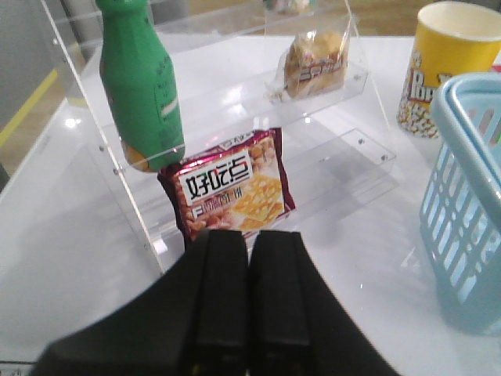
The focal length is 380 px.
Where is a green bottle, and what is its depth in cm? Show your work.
Position in the image: (136, 70)
Opposite edges: (105, 89), (174, 77)
Size in the image = √((174 − 105)² + (89 − 77)²) = 70 px
Physical size ≈ 6.2 cm
Depth = focal length × physical size / size in the image = 380 × 6.2 / 70 = 33.7 cm
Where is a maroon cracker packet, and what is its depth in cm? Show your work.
Position in the image: (228, 187)
Opposite edges: (175, 213), (283, 169)
Size in the image = √((283 − 175)² + (213 − 169)²) = 117 px
Physical size ≈ 13.4 cm
Depth = focal length × physical size / size in the image = 380 × 13.4 / 117 = 43.5 cm
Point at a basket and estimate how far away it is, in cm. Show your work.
Position in the image: (459, 213)
Opposite edges: (460, 75), (460, 327)
Size in the image = 327 − 75 = 252 px
Physical size ≈ 25.3 cm
Depth = focal length × physical size / size in the image = 380 × 25.3 / 252 = 38.2 cm
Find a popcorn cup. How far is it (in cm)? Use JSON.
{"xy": [446, 37], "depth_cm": 48.9}
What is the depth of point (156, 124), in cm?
36.9
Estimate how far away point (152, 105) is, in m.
0.353
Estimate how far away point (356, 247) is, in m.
0.463
